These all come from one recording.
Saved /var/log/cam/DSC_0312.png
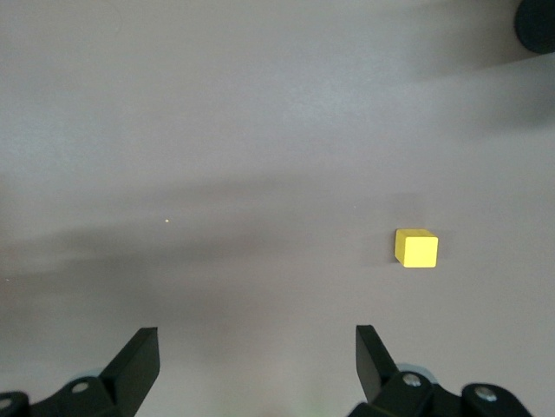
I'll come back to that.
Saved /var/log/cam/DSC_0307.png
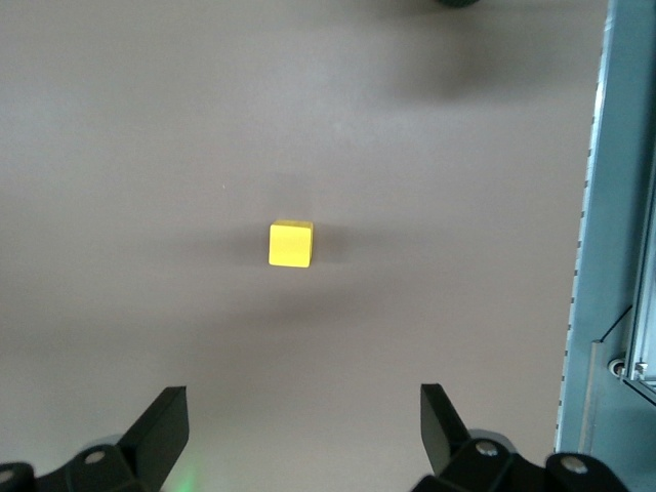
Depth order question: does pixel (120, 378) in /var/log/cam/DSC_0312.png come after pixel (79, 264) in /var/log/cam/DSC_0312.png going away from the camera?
no

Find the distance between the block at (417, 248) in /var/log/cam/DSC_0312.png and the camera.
51.2 cm

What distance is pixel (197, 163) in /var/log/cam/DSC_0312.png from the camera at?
54.0 cm

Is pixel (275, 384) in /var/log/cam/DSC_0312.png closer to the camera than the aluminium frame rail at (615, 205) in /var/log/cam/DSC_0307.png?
no

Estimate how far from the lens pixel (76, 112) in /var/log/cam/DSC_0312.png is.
52.7 cm

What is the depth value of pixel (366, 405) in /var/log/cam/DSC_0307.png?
57.8 cm

